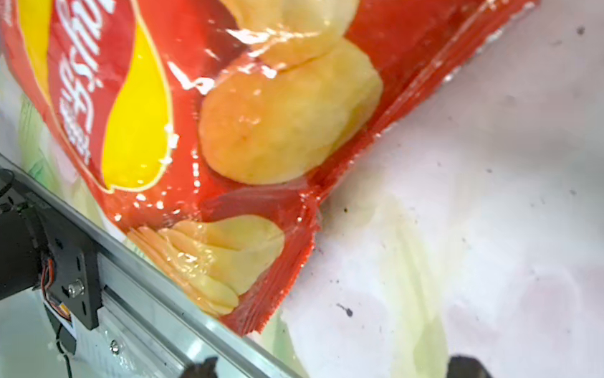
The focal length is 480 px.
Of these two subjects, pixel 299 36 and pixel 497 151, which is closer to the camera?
pixel 299 36

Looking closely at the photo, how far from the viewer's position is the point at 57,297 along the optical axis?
0.43 meters

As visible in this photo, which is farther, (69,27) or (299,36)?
(69,27)

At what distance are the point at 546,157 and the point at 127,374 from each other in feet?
1.12

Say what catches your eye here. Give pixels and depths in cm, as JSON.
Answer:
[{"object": "red bag", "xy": [165, 27], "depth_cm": 11.3}]

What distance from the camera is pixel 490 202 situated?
0.14 m

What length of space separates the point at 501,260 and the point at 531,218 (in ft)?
0.05

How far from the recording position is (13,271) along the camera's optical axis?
405mm

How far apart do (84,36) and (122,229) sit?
0.06 meters

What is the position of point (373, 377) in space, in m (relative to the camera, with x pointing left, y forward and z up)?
(-0.028, 0.195, -0.065)

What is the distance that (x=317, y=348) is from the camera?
8.47 inches

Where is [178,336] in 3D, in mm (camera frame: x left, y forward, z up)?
(73, 309, -79)

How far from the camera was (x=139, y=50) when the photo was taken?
0.12 meters

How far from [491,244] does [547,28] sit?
0.06m

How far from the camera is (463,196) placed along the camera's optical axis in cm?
14.3

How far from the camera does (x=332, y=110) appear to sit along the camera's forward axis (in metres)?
0.11

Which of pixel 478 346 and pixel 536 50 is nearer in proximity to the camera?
pixel 536 50

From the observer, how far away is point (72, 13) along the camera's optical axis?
5.21 inches
